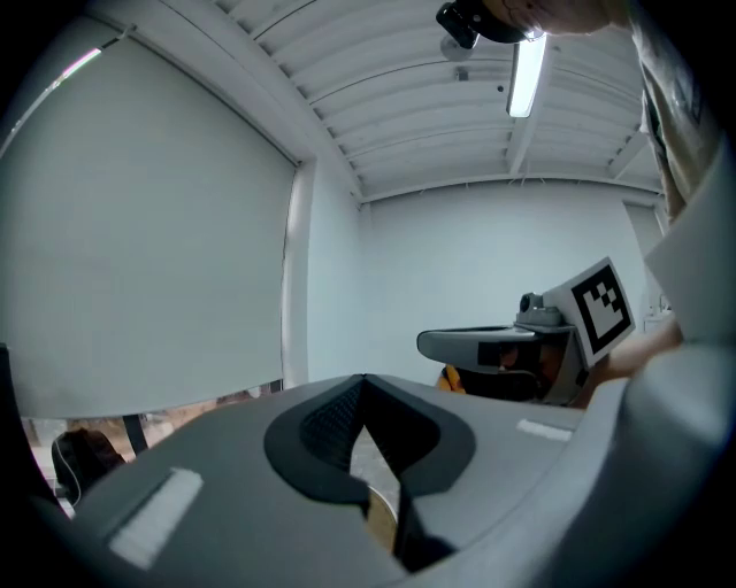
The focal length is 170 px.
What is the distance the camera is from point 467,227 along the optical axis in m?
1.785

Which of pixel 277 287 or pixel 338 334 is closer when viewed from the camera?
pixel 277 287

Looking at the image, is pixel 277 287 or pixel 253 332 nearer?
pixel 253 332

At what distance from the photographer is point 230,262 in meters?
0.803

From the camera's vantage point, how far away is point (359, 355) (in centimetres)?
171.8

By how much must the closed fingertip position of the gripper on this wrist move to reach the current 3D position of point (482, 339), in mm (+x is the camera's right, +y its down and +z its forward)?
(82, -17, 8)

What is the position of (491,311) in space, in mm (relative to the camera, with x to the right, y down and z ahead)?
(1316, 208, 1595)

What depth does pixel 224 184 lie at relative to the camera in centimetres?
73.7

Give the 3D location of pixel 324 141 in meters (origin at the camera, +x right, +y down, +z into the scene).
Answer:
(-0.379, -1.375, 1.271)

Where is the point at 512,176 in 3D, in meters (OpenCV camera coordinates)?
(1.800, -1.436, 1.529)

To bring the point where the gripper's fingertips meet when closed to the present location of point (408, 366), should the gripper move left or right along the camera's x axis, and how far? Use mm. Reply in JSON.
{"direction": "right", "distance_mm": 458}

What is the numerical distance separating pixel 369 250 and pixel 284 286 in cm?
124.6

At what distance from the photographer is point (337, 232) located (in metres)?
1.562

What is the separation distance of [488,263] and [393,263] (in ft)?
3.508

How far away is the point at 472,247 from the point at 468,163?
1.081 meters

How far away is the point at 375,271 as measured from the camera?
2.079 meters

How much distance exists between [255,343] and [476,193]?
8.830ft

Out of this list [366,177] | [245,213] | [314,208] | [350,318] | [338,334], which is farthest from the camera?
[366,177]

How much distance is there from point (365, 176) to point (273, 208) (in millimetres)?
1394

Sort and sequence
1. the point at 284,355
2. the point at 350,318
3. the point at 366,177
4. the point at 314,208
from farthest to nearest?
the point at 366,177, the point at 350,318, the point at 314,208, the point at 284,355

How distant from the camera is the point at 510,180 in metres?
1.630

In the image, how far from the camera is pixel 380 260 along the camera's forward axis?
82.01 inches

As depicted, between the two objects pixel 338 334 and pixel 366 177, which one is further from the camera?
pixel 366 177

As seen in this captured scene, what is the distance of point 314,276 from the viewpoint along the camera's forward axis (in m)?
1.188

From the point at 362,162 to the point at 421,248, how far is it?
1.237 meters

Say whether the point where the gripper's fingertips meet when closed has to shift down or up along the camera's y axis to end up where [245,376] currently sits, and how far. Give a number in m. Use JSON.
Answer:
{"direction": "down", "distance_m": 0.421}

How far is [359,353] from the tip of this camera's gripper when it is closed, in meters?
1.716
